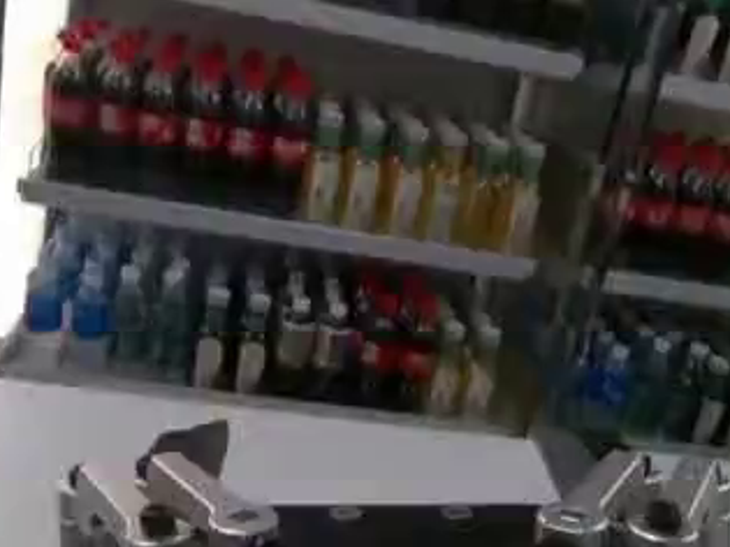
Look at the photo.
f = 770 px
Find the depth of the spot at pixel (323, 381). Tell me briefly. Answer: It's roughly 1.39 meters from the lens.
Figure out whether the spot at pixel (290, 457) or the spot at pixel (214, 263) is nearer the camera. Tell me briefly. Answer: The spot at pixel (290, 457) sits closer.
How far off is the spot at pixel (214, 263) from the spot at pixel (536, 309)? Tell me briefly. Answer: About 0.60 meters apart.
